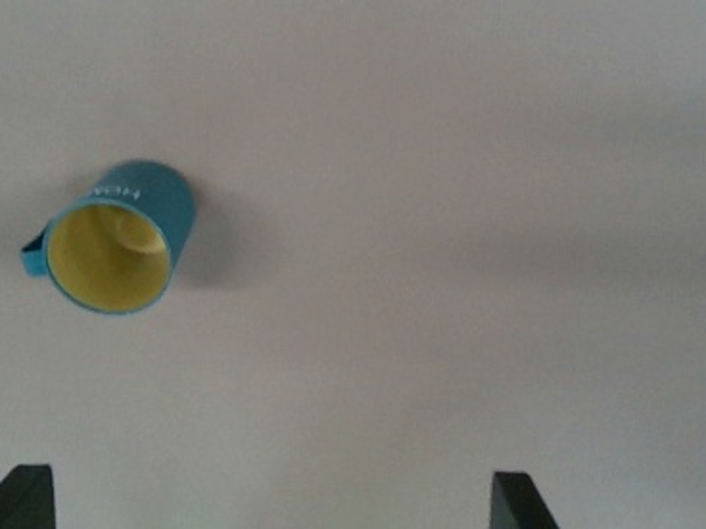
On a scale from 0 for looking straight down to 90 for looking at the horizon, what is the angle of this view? about 25 degrees
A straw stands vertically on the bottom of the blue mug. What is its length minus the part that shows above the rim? about 91 mm
